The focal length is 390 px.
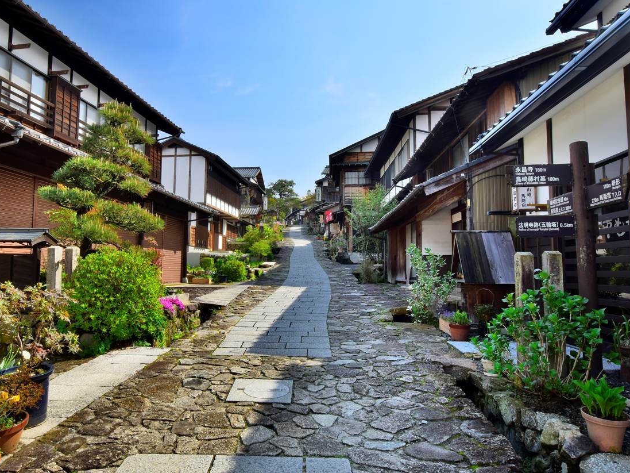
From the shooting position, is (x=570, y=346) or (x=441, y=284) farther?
(x=441, y=284)

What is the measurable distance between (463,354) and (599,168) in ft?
11.3

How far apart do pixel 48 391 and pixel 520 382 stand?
5.07 metres

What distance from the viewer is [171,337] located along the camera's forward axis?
7675 mm

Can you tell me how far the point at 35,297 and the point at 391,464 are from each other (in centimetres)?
446

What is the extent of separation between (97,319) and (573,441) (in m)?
6.64

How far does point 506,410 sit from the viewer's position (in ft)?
13.0

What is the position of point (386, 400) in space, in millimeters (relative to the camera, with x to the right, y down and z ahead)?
(861, 2011, 4847)

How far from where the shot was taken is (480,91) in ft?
34.7

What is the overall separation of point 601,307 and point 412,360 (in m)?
2.74

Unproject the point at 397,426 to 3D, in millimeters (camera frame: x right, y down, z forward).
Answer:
(846, 1996, 4166)

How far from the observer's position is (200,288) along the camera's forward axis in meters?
14.8

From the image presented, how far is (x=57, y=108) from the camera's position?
37.4 feet

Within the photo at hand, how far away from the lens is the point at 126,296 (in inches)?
262

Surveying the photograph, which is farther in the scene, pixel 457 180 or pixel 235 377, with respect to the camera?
pixel 457 180

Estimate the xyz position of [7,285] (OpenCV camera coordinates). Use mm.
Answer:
(-3835, 610, 4441)

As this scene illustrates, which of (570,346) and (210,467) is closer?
(210,467)

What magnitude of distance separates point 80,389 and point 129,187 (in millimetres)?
4907

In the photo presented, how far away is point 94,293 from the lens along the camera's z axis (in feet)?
20.8

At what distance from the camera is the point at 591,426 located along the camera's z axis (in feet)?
10.1

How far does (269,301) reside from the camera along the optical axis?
12938 millimetres

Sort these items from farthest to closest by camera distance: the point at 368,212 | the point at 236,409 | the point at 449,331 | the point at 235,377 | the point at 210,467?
the point at 368,212 → the point at 449,331 → the point at 235,377 → the point at 236,409 → the point at 210,467

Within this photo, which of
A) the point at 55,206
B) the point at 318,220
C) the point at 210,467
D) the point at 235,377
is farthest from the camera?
the point at 318,220
